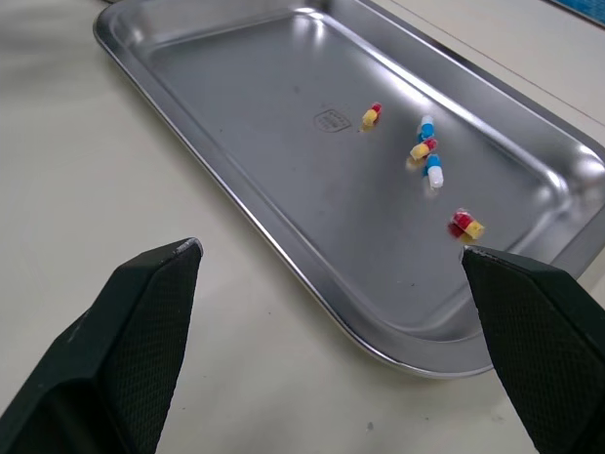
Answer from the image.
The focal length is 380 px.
The distance from the camera to the surface at x=157, y=435 is 7.1 cm.
In camera coordinates, the tray located at x=284, y=100 has a depth of 26.5 cm.
Along the camera's viewing axis, the surface at x=331, y=229 is 20.2 cm out.
The Euclidean distance from the tray located at x=284, y=100 to the surface at x=542, y=352 measures 23.2 cm.
The distance separating the surface at x=157, y=435 and the surface at x=331, y=229 is roughly 14.3 cm.
The distance from the surface at x=575, y=321 to the surface at x=268, y=317 is 12.4 cm.
Given the surface at x=542, y=352 and the surface at x=268, y=317, the farther one from the lens is the surface at x=268, y=317.
